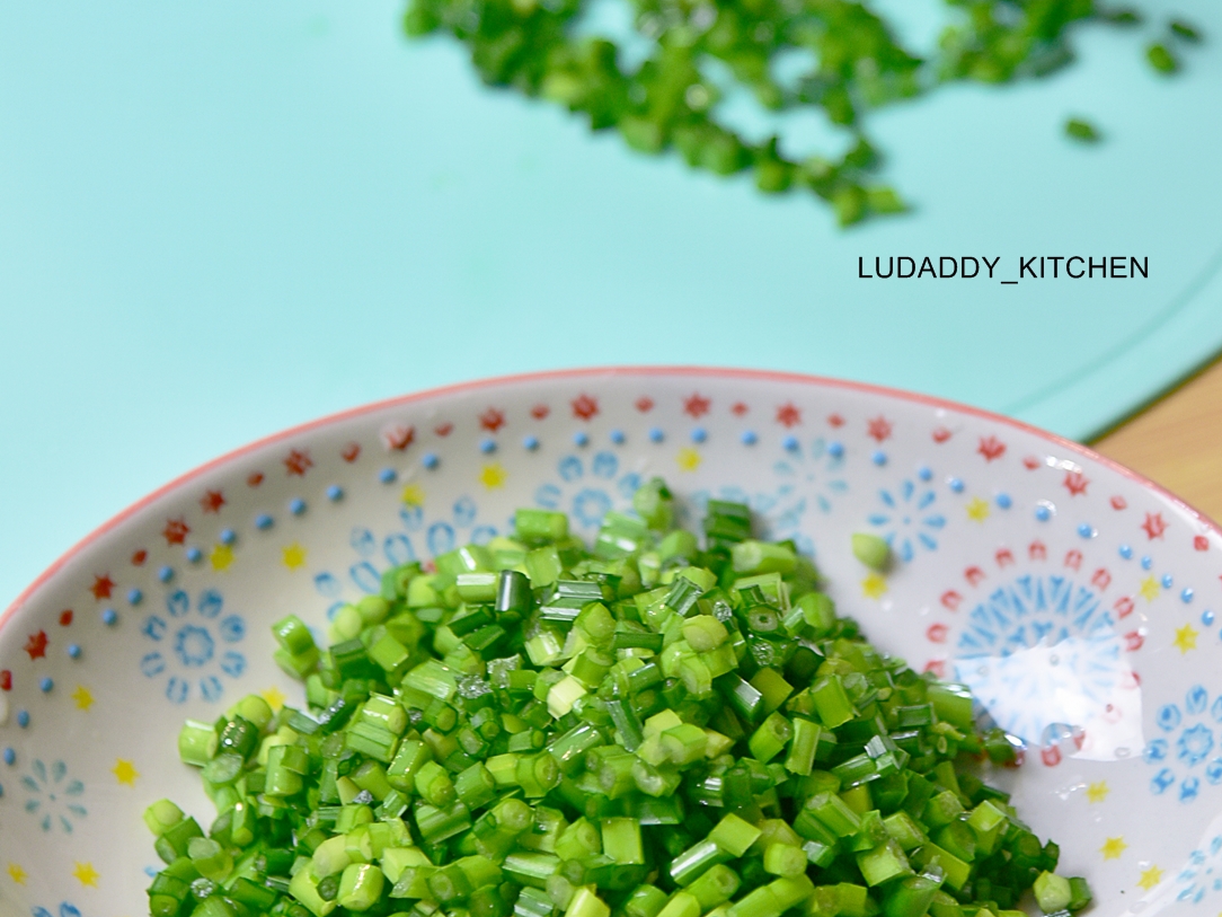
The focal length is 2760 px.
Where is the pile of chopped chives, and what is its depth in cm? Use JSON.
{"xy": [604, 856], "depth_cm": 35.2}
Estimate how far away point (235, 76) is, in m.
0.518
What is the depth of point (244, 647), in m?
0.401
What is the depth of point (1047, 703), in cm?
39.2
